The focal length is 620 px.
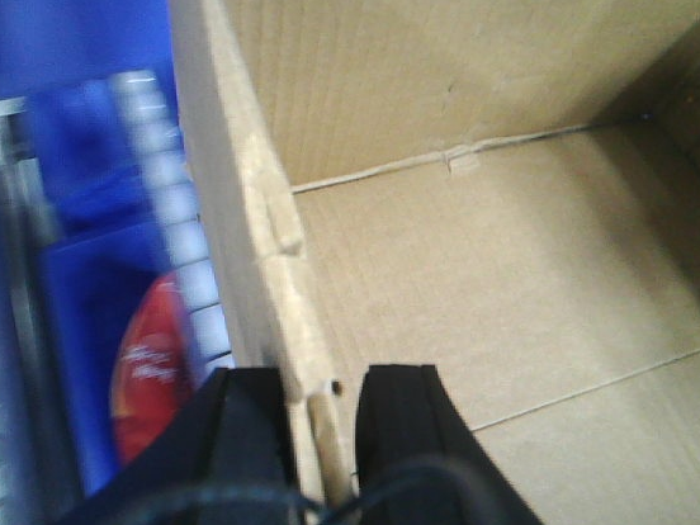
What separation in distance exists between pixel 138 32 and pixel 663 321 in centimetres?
42.2

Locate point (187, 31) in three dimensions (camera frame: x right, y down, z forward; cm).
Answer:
(-4.4, -6.2, 16.3)

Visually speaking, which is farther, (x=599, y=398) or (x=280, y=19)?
(x=599, y=398)

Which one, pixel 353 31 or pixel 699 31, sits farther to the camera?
pixel 699 31

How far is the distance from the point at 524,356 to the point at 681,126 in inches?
7.76

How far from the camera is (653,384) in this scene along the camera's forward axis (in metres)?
0.33

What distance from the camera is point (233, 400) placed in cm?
9.6

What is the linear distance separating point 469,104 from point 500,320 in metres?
0.12

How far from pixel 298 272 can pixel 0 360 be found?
0.36 m

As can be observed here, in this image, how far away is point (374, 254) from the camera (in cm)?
33.5

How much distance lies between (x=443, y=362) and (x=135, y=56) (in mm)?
371

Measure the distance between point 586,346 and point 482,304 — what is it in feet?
0.19

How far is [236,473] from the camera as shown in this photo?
8.4cm

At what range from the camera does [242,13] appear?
8.80 inches

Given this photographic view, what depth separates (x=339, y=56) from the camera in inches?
10.49

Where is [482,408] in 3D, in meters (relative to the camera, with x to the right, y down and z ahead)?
(0.063, 0.070, 0.310)

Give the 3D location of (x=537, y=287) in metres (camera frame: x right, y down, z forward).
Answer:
(0.099, 0.013, 0.342)

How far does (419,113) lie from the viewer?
1.065ft

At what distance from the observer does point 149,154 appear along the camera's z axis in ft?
1.64

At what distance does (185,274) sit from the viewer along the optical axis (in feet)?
1.40
